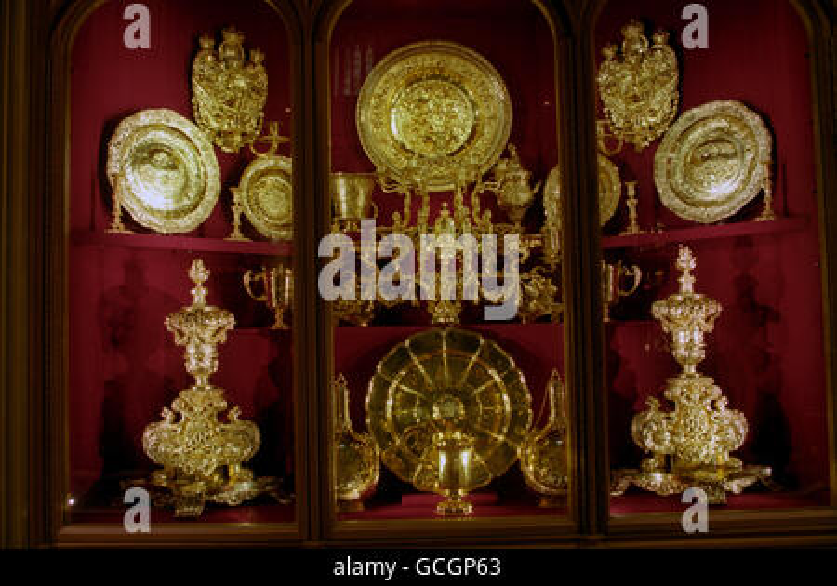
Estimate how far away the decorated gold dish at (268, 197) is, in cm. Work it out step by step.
Opposite edges: (266, 156), (266, 238)
True size ≈ 20.6 cm
Apparent size = 238 - 156 = 82 px
Focal length ≈ 820 px
Depth = focal length × true size / apparent size = 820 × 20.6 / 82 = 206.0 cm
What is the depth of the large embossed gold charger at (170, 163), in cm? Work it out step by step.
Opposite edges: (163, 108), (163, 234)
True size ≈ 33.3 cm
Apparent size = 234 - 108 = 126 px
Depth = focal length × true size / apparent size = 820 × 33.3 / 126 = 216.7 cm
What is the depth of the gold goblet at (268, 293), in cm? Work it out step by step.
Opposite edges: (278, 264), (277, 330)
True size ≈ 15.8 cm
Apparent size = √((278 - 277)² + (330 - 264)²) = 66 px
Depth = focal length × true size / apparent size = 820 × 15.8 / 66 = 196.3 cm
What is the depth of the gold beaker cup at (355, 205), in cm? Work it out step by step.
Opposite edges: (353, 173), (353, 230)
True size ≈ 14.6 cm
Apparent size = 230 - 173 = 57 px
Depth = focal length × true size / apparent size = 820 × 14.6 / 57 = 210.0 cm
